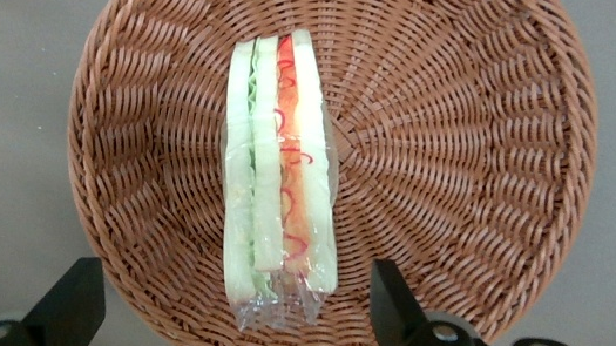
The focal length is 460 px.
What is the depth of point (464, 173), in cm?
29.3
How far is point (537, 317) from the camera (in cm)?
32.1
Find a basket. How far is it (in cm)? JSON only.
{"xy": [460, 94], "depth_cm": 28.6}
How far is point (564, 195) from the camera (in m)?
0.25
